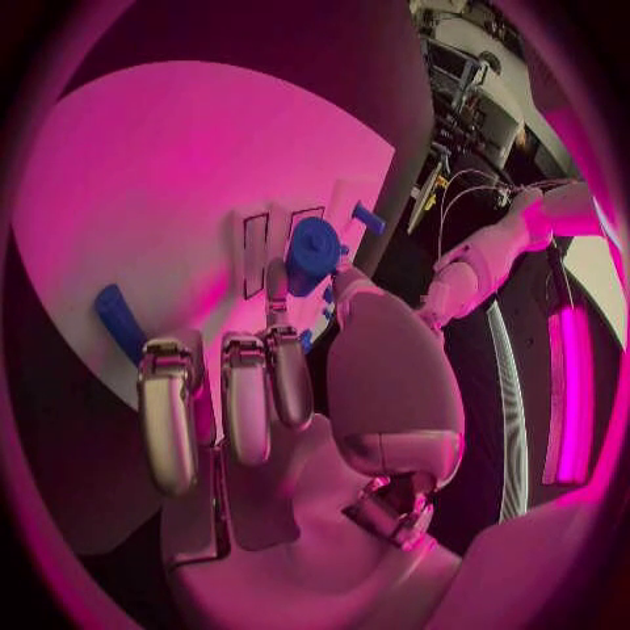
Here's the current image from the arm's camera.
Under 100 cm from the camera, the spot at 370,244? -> yes
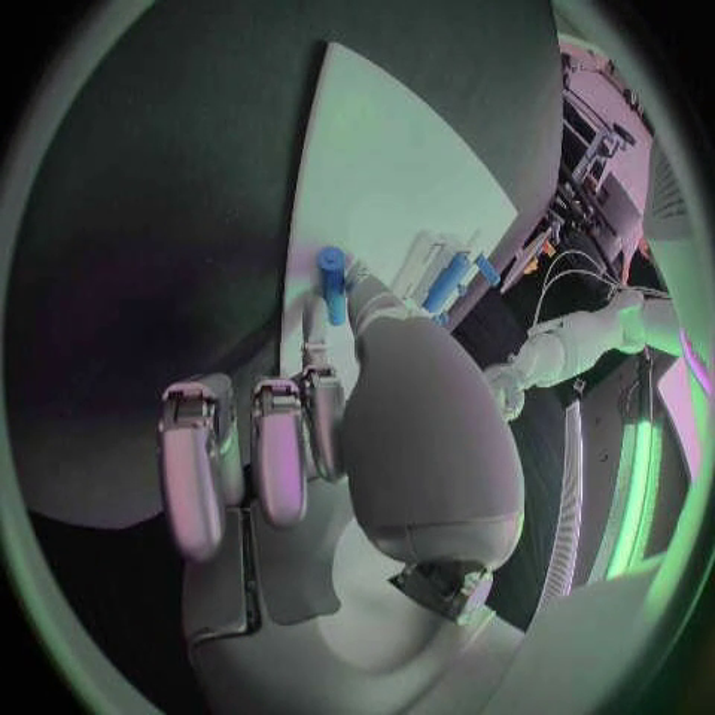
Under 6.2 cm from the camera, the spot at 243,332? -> no
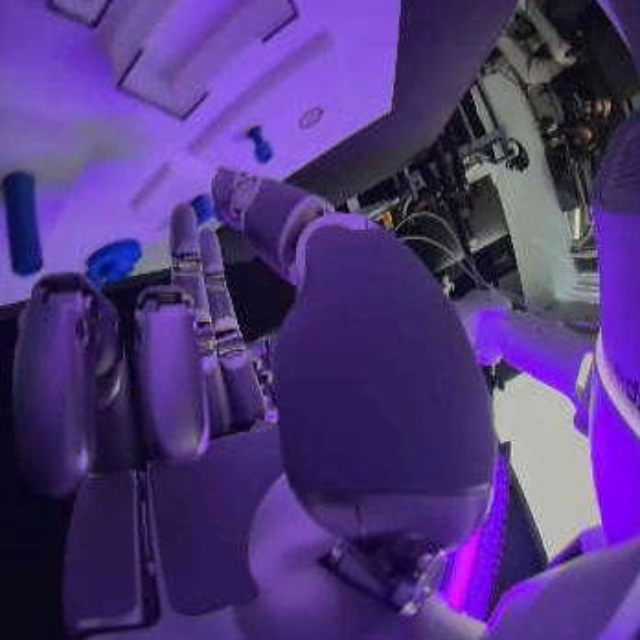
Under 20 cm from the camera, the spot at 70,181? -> yes
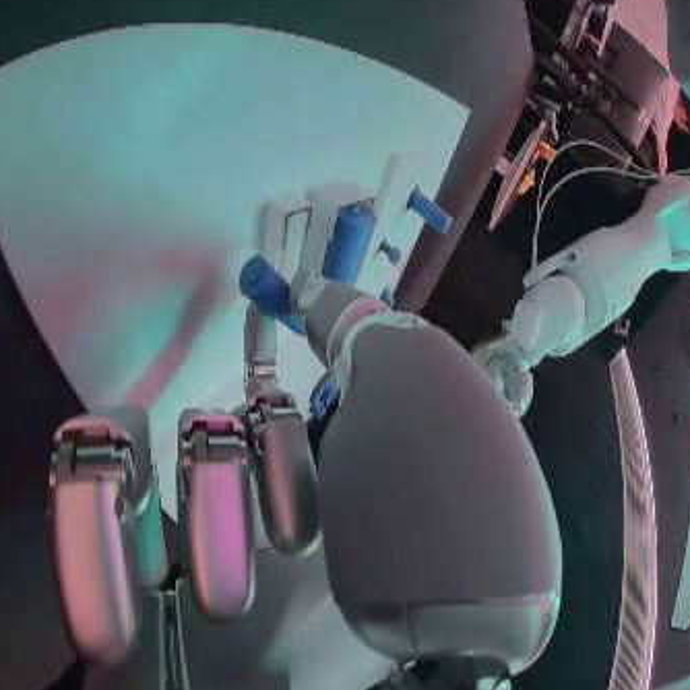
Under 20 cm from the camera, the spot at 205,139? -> yes
